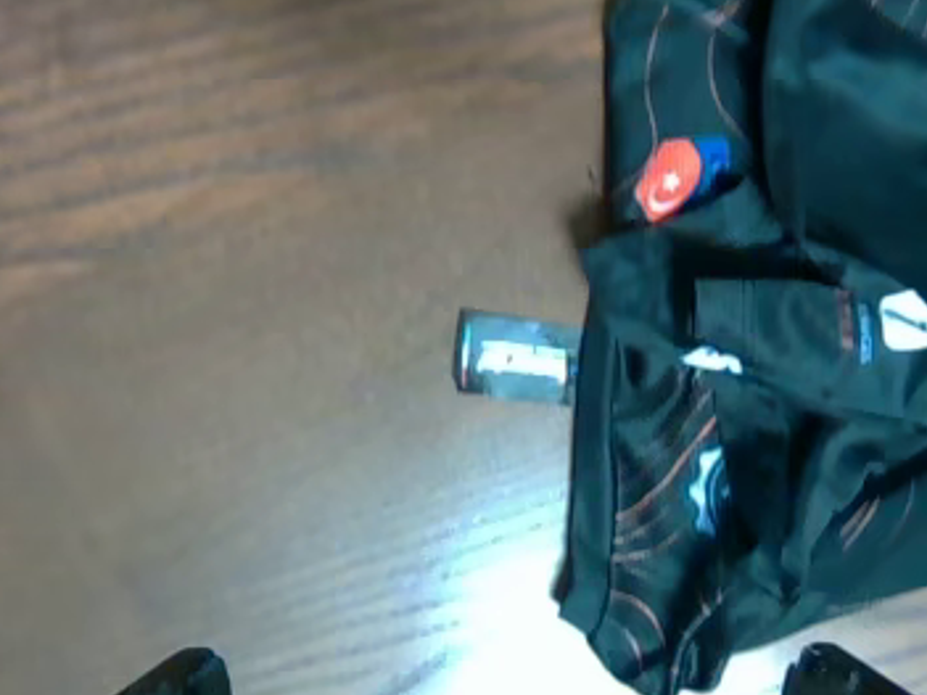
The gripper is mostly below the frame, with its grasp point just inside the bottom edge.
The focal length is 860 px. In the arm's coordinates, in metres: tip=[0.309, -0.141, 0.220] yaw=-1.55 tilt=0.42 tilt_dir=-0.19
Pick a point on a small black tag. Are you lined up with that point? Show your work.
Small black tag: pixel (513, 358)
Spot straight below the gripper: (450, 446)
Error right in the image ~ 0.023 m
Error up in the image ~ 0.035 m
Image right, in the arm's axes = (cos(yaw), sin(yaw)) = (cos(-1.55), sin(-1.55)) = (0.021, -1.000)
Image up, in the arm's axes = (-sin(yaw), cos(yaw)) = (1.000, 0.021)
Move = error right * image right + error up * image up = 0.023 * (0.021, -1.000) + 0.035 * (1.000, 0.021) = (0.035, -0.022) m
Target = tip + move = (0.309, -0.141) + (0.035, -0.022) = (0.344, -0.163) m
Distance to move = sqrt(0.035**2 + (-0.022)**2) = 0.041 m
Lined up (within 0.02 m)? 0.041 >= 0.02, so no
